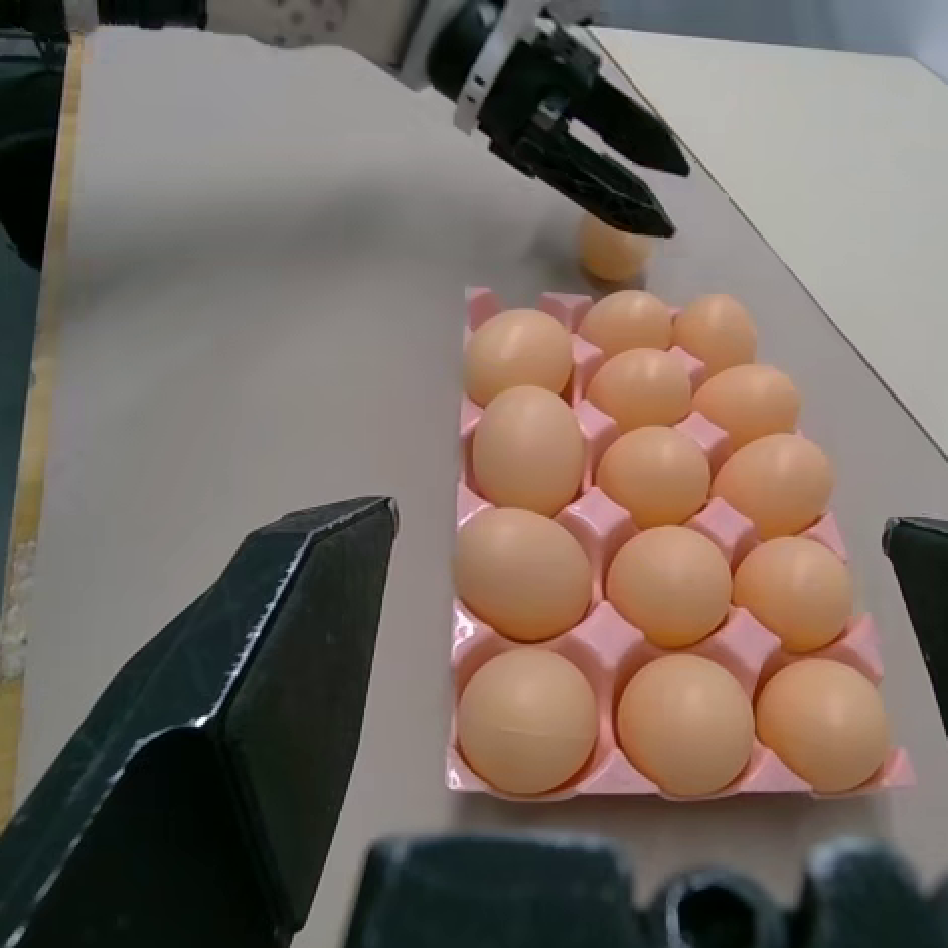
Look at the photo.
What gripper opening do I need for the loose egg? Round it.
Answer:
Approximately 4 cm.
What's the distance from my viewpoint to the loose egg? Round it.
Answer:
Approximately 41 cm.
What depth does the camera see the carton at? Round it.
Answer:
Approximately 24 cm.
